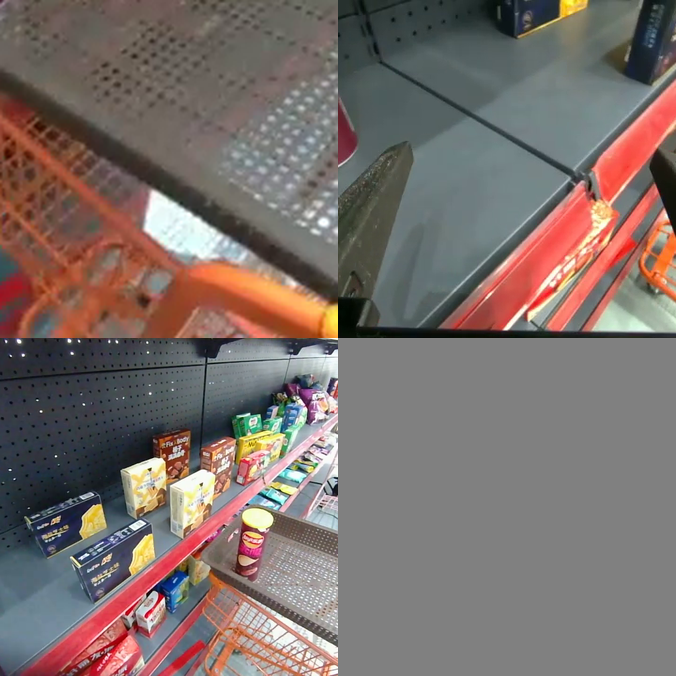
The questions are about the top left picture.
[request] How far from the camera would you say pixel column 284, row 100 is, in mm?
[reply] 502 mm
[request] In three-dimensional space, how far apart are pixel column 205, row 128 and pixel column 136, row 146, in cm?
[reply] 12.9 cm
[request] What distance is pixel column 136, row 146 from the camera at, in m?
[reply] 0.366 m
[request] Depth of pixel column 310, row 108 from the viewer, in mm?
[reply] 497 mm
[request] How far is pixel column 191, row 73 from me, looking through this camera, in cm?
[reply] 51.9 cm
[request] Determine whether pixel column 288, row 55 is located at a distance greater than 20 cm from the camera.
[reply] Yes
